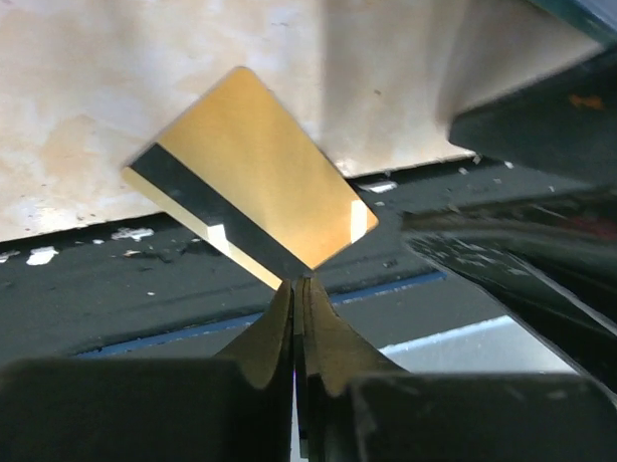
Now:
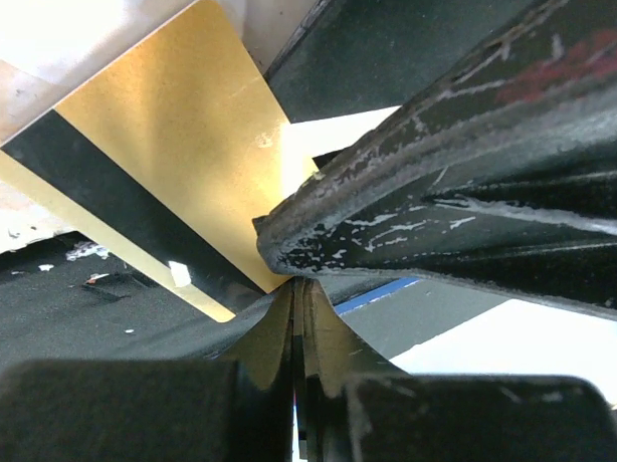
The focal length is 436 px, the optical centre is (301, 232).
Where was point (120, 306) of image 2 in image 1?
[146, 275]
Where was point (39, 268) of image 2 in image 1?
[93, 241]
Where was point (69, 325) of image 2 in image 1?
[110, 283]
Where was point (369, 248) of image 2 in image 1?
moved
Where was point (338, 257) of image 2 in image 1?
moved
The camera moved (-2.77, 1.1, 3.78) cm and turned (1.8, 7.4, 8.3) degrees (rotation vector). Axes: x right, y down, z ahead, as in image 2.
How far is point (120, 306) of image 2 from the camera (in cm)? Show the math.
Match in image 1: (146, 275)
Lens distortion: small
Without the rotation = (146, 275) rotated by (-1.8, -7.4, -8.3) degrees = (88, 319)
Shift in x = 88 − 120 = -32 px
Pixels from centre = 88 − 301 = -213 px
Depth = (focal length × move right − pixels from centre × move ahead) / shift = (436 × (-2.77) − (-213) × 3.78) / (-32) = (-1207.72 − (-805.14)) / (-32) = -402.58 / (-32) = 12.6 cm
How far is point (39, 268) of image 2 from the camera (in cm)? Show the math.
Match in image 1: (93, 241)
Lens distortion: small
Without the rotation = (93, 241) rotated by (-1.8, -7.4, -8.3) degrees = (23, 292)
Shift in y = 292 − 268 = 24 px
Pixels from centre = 292 − 232 = 60 px
Depth = (focal length × move down − pixels from centre × move ahead) / shift = (436 × 1.1 − 60 × 3.78) / 24 = (479.6 − 226.8) / 24 = 252.8 / 24 = 10.5 cm
